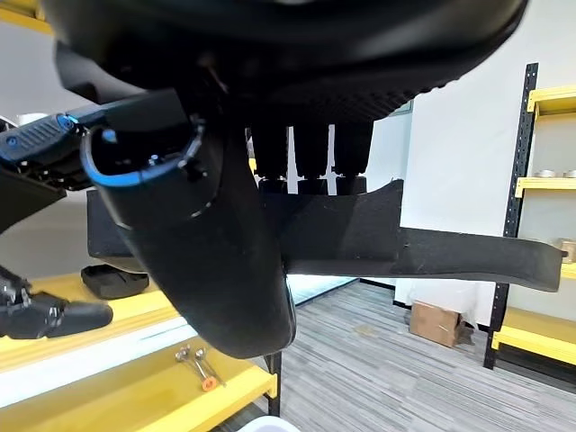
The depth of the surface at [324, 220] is 9.2 cm.
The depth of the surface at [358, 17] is 4.2 cm.
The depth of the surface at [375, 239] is 9.1 cm.
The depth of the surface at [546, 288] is 11.3 cm.
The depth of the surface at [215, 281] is 6.8 cm.
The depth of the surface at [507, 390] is 121.2 cm.
